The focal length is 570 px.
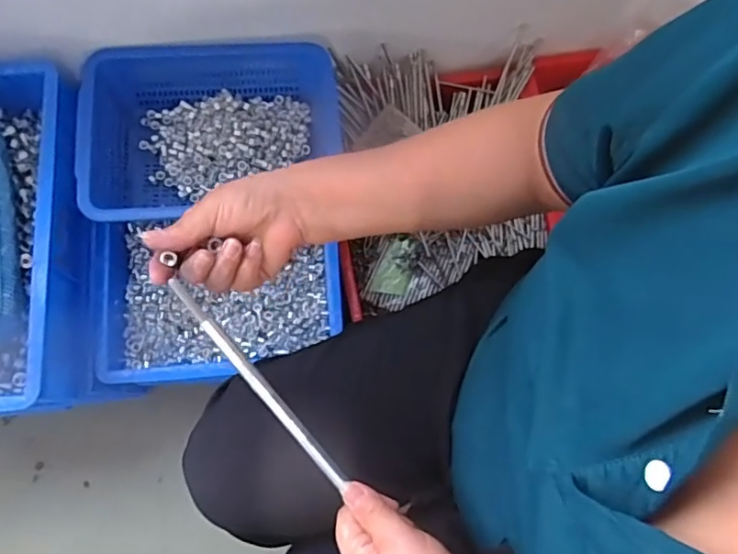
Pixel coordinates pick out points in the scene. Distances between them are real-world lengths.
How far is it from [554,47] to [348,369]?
0.628m

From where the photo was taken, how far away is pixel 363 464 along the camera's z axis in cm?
50.3

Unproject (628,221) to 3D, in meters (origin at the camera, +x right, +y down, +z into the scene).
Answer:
(0.109, -0.023, 0.240)

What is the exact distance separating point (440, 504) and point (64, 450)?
26.69 inches

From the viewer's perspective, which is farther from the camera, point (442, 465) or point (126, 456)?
point (126, 456)

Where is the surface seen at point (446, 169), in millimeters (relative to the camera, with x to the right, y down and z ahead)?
(61, -84, 443)

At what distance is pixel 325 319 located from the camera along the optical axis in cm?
74.3

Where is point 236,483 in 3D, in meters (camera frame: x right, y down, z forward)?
(-0.114, 0.178, 0.490)

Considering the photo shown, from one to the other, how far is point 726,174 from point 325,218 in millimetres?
298

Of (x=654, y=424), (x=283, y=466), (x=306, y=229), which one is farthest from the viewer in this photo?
(x=283, y=466)

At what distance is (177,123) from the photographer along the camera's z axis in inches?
30.55

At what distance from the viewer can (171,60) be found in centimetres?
72.8

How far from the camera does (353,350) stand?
528 millimetres

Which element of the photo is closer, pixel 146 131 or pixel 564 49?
pixel 146 131

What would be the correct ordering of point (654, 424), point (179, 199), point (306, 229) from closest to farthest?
point (654, 424) < point (306, 229) < point (179, 199)

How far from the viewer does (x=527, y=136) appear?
16.91 inches

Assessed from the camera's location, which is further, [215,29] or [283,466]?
[215,29]

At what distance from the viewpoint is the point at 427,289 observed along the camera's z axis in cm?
81.3

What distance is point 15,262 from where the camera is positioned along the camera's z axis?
656 millimetres

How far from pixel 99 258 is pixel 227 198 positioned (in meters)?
0.384

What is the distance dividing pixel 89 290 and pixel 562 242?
623mm

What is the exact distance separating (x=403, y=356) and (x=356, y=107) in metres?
0.447

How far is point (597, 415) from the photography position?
248mm
